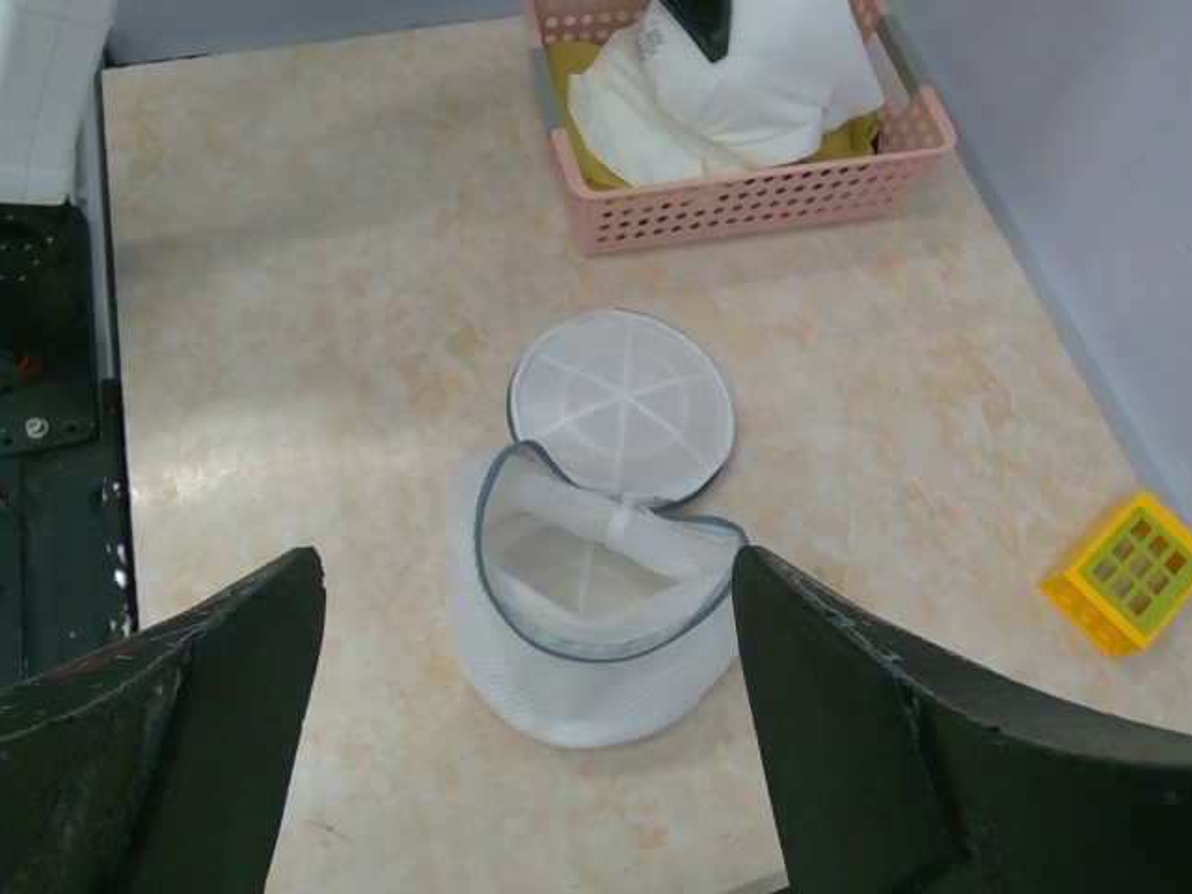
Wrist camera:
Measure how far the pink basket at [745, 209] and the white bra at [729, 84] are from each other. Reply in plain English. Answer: About 9.8 cm.
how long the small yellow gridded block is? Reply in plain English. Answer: 10.2 cm.
